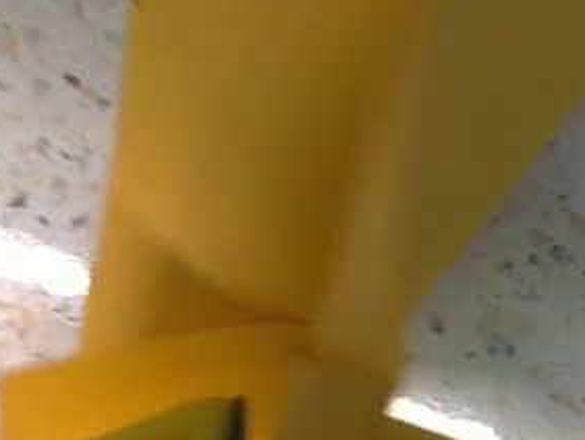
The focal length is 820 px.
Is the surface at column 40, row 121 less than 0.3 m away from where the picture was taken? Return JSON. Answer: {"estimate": true}
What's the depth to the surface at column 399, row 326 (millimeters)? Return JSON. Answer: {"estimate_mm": 110}
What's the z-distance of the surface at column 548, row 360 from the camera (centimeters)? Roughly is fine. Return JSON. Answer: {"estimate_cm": 11}
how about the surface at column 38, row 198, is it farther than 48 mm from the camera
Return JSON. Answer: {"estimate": true}
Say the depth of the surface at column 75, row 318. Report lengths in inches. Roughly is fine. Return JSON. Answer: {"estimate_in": 5}
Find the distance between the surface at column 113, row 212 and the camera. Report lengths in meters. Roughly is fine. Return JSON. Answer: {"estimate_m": 0.11}
